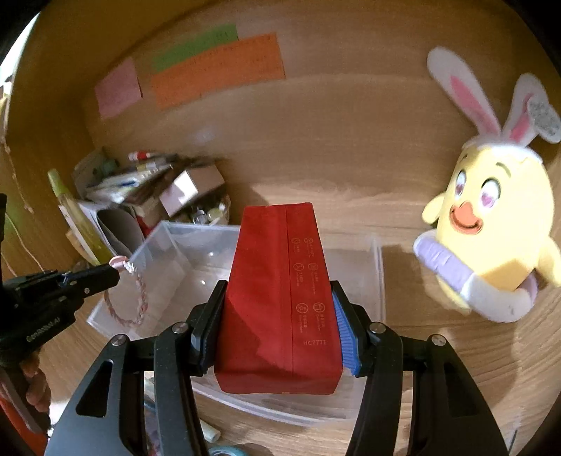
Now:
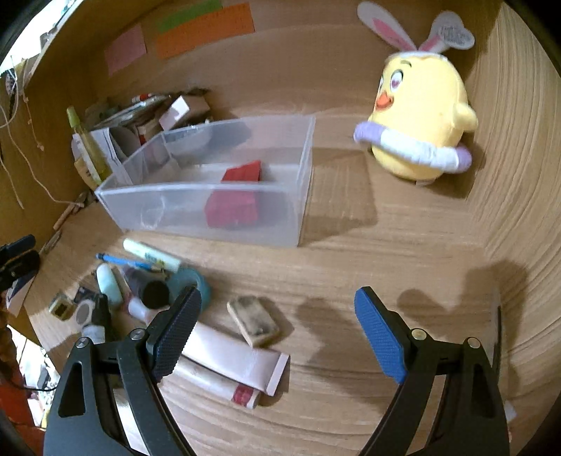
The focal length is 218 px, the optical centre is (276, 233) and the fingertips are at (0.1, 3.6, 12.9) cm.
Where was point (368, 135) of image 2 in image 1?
[446, 275]
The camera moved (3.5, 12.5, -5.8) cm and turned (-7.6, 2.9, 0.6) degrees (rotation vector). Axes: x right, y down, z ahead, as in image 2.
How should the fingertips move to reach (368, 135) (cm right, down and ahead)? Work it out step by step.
Match in image 1: (446, 275)
Lens distortion: too large to triangulate
Estimated depth ≈ 21.1 cm
Right of the camera ≈ 10.4 cm
Down from the camera ≈ -11.0 cm
From the fingertips = (right, down, depth) − fingertips = (10.4, -11.0, 21.1) − (0.1, 3.6, 12.9) = (10.3, -14.6, 8.2) cm
Between the fingers? no
